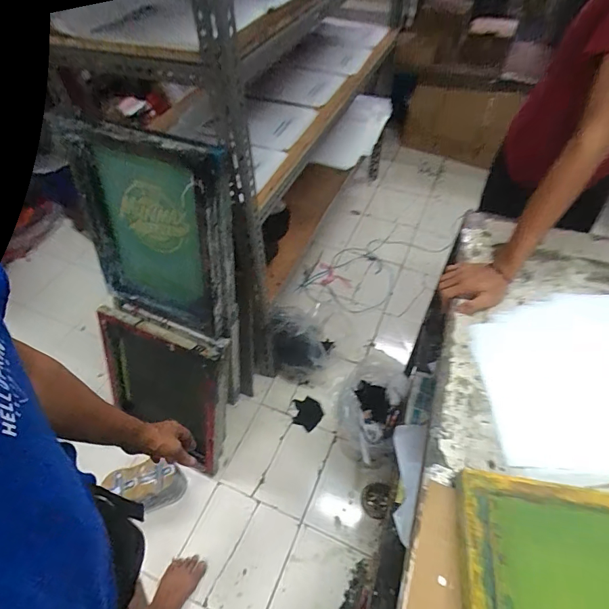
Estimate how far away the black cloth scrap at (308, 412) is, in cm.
146.3
